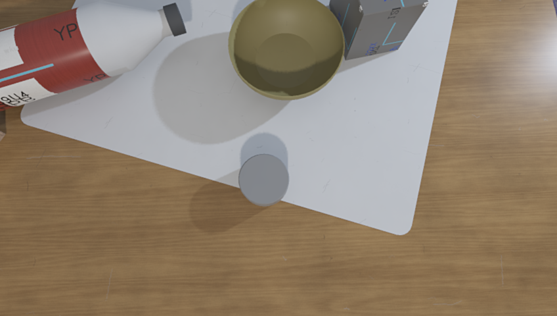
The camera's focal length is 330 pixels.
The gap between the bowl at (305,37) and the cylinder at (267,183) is 2.1 in.
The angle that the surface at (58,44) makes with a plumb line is 66°.
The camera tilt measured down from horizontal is 77°.
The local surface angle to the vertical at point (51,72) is 31°.
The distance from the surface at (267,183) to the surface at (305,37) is 6.7 in.
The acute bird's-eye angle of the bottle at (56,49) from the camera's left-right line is 19°.
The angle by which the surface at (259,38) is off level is 34°.
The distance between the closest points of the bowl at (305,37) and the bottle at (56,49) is 1.8 in.
